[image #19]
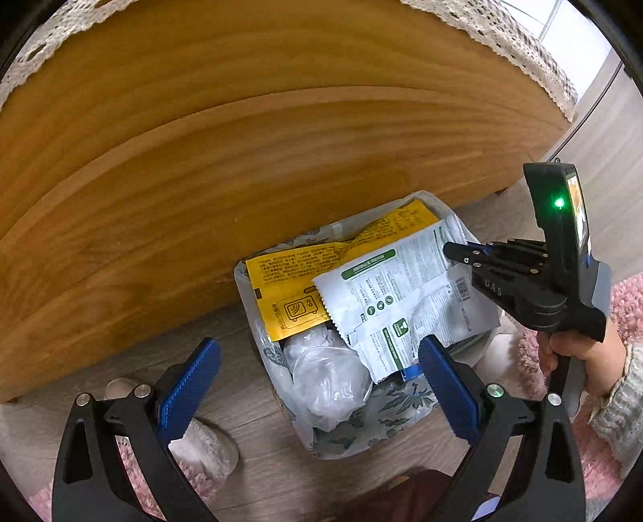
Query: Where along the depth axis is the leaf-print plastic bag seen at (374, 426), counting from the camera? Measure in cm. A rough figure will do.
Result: Approx. 19 cm.
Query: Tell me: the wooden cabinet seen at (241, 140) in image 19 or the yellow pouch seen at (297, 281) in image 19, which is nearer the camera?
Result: The wooden cabinet.
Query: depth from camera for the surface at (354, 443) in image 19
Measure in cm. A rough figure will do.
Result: Approx. 18 cm.
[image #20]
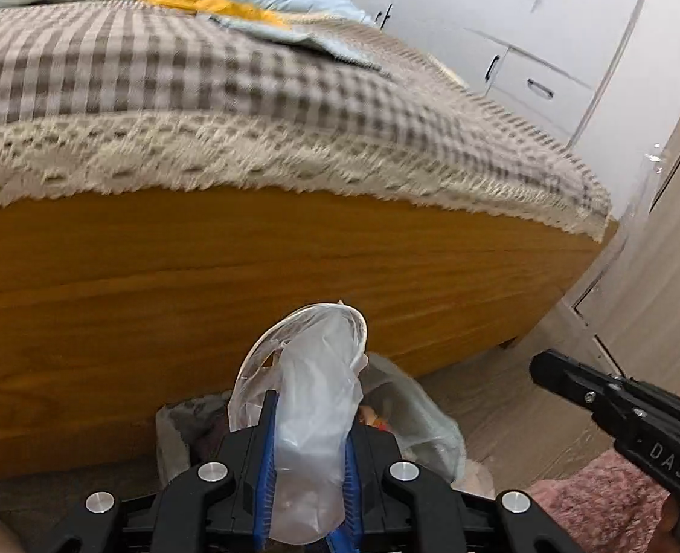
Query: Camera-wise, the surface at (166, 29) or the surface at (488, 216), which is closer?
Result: The surface at (166, 29).
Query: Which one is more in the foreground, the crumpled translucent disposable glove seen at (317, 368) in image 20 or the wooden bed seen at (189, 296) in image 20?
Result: The crumpled translucent disposable glove.
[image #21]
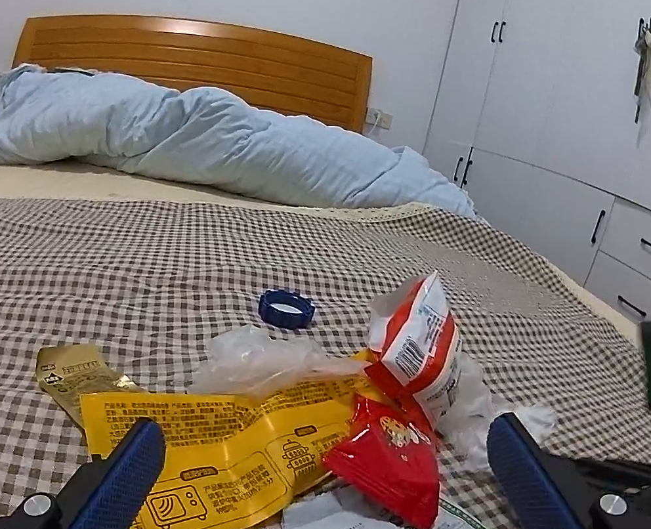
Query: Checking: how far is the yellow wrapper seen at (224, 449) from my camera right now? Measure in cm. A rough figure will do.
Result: Approx. 19 cm.
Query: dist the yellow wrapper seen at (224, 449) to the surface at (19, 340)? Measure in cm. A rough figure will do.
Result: Approx. 20 cm.
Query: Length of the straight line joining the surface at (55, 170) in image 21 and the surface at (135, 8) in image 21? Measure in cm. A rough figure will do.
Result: Approx. 117 cm.
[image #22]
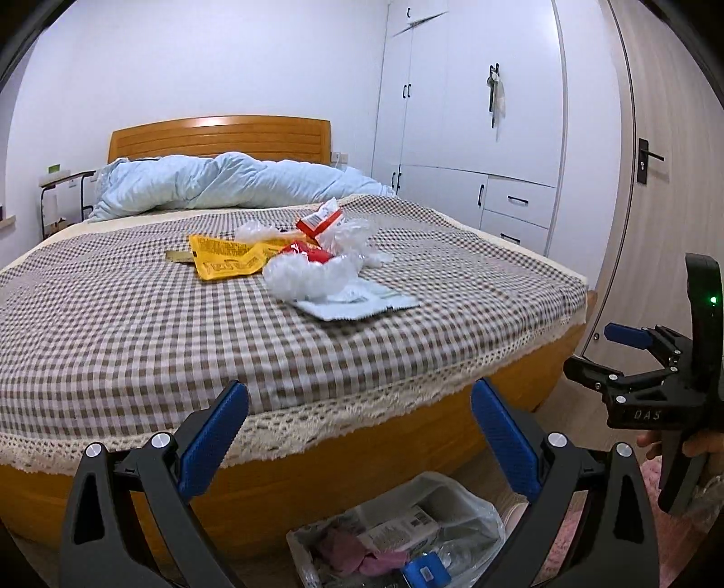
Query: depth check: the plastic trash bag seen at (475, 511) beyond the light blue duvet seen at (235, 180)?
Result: No.
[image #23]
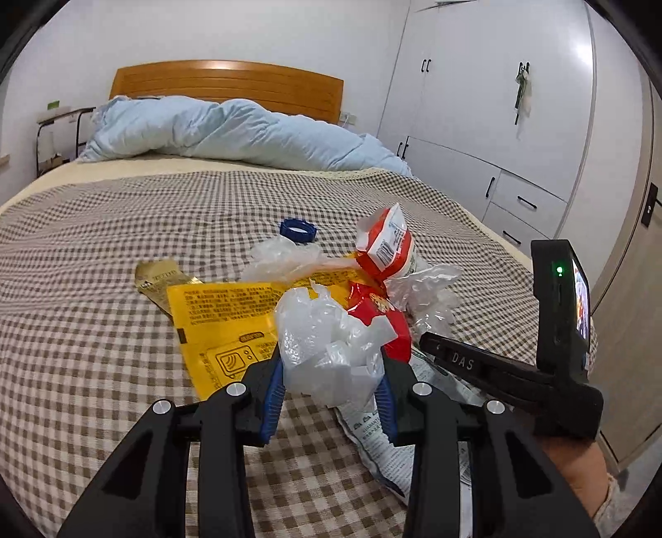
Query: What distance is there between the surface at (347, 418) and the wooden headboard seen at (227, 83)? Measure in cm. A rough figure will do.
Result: Approx. 197 cm.
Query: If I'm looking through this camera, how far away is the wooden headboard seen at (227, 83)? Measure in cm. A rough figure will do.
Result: Approx. 128 cm.
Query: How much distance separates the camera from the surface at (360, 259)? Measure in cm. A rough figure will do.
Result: Approx. 24 cm.
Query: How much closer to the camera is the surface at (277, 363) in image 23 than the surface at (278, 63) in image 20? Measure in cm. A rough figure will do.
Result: 7 cm.
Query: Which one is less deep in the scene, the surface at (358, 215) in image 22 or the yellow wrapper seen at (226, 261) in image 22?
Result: The yellow wrapper seen at (226, 261) in image 22.
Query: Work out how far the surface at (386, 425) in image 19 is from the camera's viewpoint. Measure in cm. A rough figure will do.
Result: Approx. 19 cm.
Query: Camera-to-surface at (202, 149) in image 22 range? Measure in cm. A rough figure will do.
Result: Approx. 155 cm.
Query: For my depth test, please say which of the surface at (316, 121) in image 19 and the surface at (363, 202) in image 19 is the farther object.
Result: The surface at (363, 202) in image 19.
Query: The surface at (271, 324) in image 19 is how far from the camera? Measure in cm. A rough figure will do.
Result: Approx. 20 cm.
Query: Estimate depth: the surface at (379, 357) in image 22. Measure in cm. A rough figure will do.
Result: Approx. 23 cm.
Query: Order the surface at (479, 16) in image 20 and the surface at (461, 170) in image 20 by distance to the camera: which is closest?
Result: The surface at (461, 170) in image 20.
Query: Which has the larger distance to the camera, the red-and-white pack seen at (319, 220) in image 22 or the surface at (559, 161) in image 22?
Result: The surface at (559, 161) in image 22.
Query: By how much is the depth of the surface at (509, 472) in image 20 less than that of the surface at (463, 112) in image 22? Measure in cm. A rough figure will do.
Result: 71 cm.
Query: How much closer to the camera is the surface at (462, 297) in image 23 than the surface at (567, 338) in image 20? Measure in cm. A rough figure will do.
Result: 72 cm.
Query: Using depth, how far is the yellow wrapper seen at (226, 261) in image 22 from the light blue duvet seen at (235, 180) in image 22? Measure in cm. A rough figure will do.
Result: Approx. 77 cm.
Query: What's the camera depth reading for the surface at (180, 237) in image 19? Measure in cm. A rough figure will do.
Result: Approx. 15 cm.
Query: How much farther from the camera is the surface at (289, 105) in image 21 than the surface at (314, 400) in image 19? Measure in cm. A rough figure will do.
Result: 169 cm.
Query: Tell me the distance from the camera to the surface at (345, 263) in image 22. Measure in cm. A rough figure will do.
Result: Approx. 25 cm.
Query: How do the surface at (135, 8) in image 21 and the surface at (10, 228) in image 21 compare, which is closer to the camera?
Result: The surface at (10, 228) in image 21.
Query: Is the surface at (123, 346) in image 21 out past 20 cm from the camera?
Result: Yes.
